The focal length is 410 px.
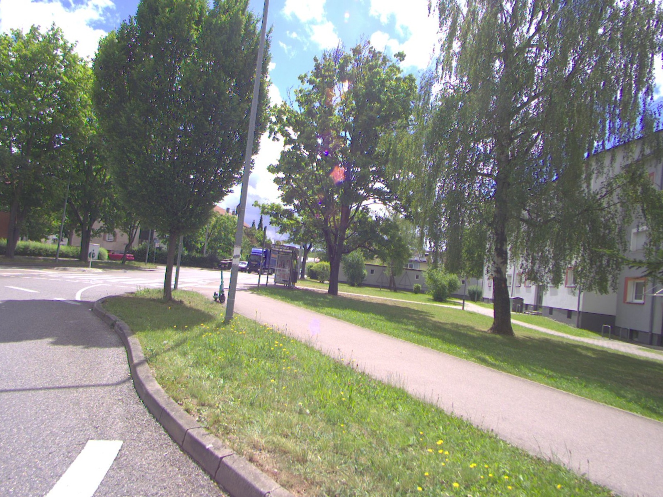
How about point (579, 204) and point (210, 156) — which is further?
point (579, 204)

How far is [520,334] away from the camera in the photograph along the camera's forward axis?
58.2 feet

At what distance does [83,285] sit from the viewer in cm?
1559

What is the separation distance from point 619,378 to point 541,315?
23.1 meters

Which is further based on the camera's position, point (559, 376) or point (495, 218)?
point (495, 218)

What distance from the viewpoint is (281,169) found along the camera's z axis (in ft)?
82.7

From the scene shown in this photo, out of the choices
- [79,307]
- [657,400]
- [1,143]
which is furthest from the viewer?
[1,143]

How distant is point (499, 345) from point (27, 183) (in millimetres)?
28898

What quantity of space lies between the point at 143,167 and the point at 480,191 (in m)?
11.2

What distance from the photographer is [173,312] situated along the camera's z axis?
9.58 meters

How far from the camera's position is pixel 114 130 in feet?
35.1

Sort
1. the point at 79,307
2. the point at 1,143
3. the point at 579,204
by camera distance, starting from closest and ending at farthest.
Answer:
the point at 79,307, the point at 579,204, the point at 1,143

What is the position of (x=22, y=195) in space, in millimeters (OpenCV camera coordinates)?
(-20998, -3466, 26803)

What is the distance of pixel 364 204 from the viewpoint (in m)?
27.8

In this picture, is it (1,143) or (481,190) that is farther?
(1,143)

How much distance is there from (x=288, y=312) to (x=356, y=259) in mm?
34674

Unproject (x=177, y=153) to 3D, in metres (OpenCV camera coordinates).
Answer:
(-3.89, -2.31, 10.16)

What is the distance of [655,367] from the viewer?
12.4 m

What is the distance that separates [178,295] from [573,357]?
1262 cm

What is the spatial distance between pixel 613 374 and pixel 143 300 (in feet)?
39.4

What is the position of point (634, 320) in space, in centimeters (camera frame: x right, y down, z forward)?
(1649, 381, 2317)

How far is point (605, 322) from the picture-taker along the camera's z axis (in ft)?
82.4

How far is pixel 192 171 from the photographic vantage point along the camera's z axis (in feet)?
35.3
